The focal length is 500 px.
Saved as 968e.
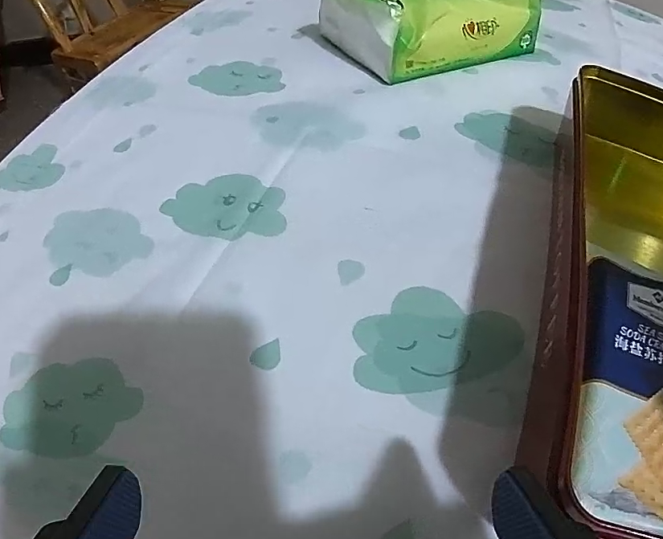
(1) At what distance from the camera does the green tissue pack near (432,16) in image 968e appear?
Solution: 27.9 cm
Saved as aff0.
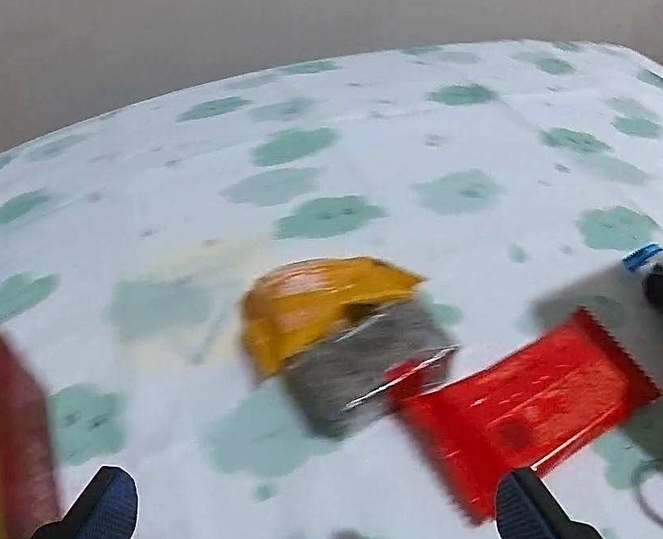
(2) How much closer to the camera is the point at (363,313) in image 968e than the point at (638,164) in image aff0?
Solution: 16.3 cm
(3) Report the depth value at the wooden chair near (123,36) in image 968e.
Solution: 116.0 cm
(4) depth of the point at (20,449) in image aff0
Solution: 15.8 cm
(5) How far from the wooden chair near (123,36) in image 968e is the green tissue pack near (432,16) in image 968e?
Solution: 118.2 cm
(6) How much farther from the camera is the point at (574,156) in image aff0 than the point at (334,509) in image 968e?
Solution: 21.3 cm
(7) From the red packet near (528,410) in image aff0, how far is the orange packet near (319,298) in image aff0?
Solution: 10.2 cm
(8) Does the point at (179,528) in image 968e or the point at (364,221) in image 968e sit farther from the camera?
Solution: The point at (364,221) in image 968e
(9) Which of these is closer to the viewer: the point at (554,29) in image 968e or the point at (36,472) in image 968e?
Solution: The point at (36,472) in image 968e
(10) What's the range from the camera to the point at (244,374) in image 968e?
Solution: 18.0 cm
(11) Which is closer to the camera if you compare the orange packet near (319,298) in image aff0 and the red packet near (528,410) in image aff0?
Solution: The red packet
